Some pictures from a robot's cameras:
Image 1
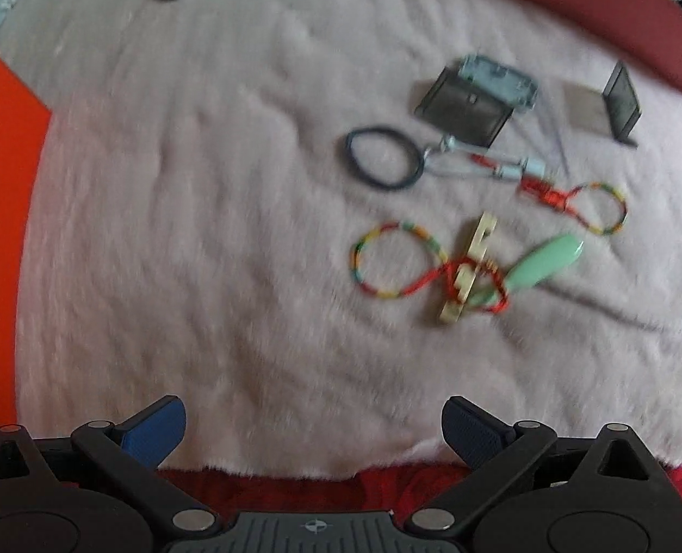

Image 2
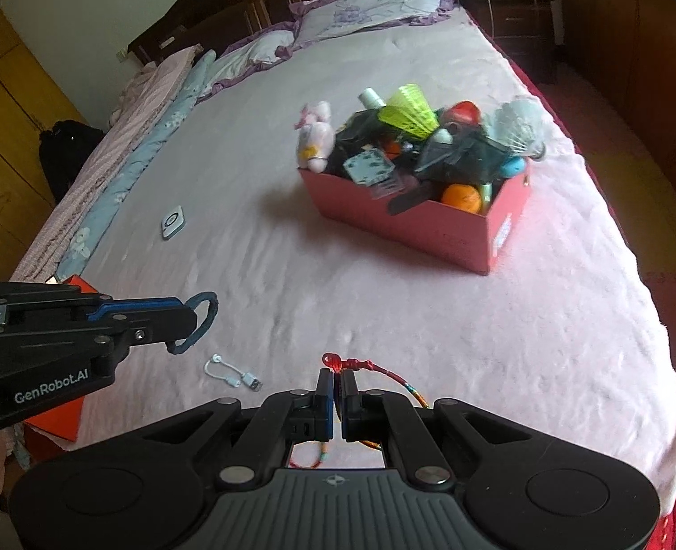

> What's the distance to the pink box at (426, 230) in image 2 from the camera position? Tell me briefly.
It's roughly 0.379 m from the lens.
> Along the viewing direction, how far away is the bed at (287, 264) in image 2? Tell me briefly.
Close to 0.489 m.
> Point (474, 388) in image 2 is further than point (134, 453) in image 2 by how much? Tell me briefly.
My estimate is 0.245 m.
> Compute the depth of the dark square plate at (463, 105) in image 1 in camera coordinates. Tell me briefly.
I'd say 0.293 m.
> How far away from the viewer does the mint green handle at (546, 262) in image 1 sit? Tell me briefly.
0.250 m.
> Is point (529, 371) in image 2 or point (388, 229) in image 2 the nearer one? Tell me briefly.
Should be point (529, 371) in image 2.
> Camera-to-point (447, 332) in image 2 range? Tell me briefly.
Somewhere near 0.345 m.
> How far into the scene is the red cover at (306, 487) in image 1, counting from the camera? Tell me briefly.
About 0.218 m.
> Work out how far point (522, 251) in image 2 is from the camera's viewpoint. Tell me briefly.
0.364 m from the camera.
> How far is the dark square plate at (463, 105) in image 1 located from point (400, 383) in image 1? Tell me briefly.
approx 0.217 m
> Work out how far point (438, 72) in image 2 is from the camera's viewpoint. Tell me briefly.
0.717 m.
